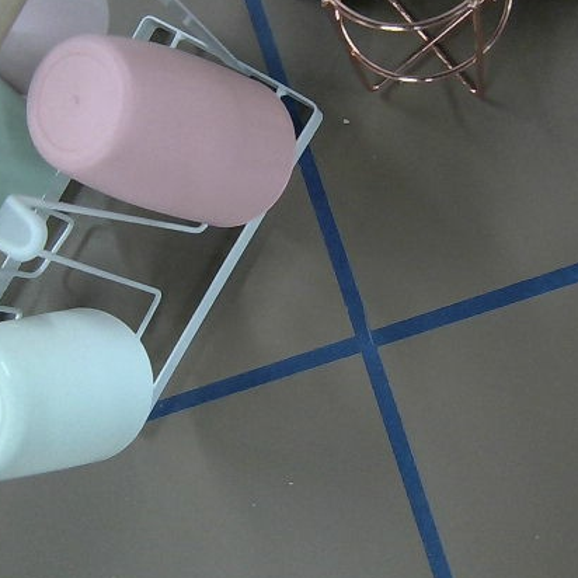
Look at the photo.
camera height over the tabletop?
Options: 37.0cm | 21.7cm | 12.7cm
37.0cm
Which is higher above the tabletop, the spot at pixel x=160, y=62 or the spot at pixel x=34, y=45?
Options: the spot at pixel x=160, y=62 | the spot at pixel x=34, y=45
the spot at pixel x=160, y=62
